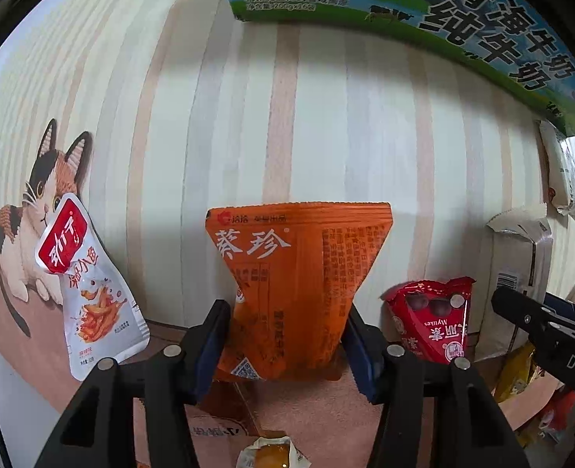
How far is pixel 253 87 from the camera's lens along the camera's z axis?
0.11 meters

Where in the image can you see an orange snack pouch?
[296,281]

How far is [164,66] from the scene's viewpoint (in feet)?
0.37

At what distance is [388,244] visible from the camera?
0.12 m

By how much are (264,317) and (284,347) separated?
0.01 meters

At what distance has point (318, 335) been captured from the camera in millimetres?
88

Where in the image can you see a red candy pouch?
(435, 318)

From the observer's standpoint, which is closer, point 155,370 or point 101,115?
point 155,370

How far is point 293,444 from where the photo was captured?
0.13 m

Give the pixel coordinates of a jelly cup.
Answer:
(271, 457)

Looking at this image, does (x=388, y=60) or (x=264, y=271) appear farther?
(x=388, y=60)

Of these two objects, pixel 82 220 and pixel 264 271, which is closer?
pixel 264 271

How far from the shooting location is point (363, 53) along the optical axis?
0.11m

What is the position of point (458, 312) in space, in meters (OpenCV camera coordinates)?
(0.106, 0.047, 0.114)

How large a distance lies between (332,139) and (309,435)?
0.656ft

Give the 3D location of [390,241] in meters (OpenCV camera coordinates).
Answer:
(0.055, 0.004, 0.119)

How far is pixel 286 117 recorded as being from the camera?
0.378ft

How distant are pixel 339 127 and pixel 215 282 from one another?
106 mm

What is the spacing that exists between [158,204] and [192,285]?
0.05 meters

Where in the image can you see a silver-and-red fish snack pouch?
(94,287)

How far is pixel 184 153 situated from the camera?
118mm
